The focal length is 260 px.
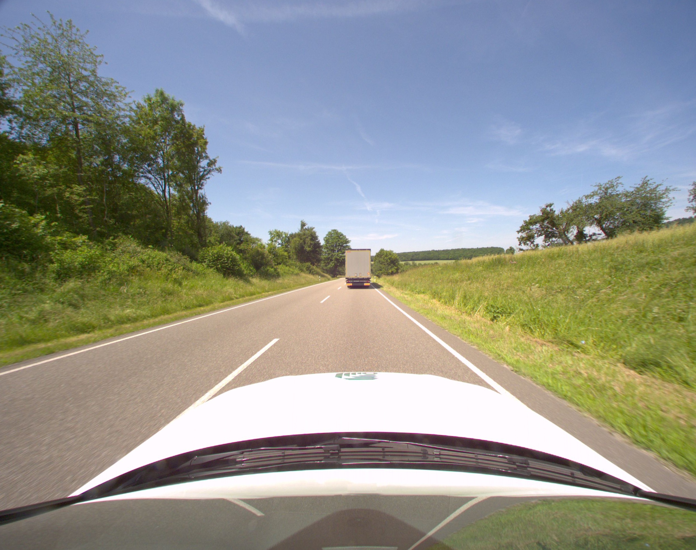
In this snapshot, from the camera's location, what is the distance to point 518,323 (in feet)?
22.9

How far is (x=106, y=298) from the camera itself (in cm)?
1085

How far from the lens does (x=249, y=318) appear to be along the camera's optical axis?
9.18m

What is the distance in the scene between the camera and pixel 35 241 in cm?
1077

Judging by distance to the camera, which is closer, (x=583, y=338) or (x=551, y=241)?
(x=583, y=338)

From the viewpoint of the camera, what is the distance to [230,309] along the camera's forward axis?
11.5 meters

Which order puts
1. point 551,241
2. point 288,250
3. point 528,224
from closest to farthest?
1. point 551,241
2. point 528,224
3. point 288,250

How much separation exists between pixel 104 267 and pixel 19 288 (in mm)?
4033

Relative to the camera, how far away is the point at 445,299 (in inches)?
495

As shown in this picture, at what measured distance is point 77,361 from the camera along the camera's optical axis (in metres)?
4.71

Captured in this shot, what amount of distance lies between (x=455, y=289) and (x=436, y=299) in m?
1.92

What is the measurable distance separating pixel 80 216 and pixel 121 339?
15986 millimetres

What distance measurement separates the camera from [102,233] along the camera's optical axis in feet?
63.0

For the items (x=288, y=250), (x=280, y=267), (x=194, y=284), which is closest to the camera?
(x=194, y=284)

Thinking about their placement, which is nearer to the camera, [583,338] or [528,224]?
[583,338]

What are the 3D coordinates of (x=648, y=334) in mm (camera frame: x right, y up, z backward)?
(4800, -975, -4223)

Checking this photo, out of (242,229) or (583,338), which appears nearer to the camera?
(583,338)

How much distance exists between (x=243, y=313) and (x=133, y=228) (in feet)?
70.2

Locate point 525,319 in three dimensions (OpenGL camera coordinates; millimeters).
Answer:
(4461, -1166, -6748)

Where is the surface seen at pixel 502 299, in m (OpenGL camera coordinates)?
(4.65, -0.81, -8.08)

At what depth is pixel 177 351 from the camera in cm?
522

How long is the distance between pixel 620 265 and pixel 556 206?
3387cm

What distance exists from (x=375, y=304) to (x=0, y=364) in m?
11.0
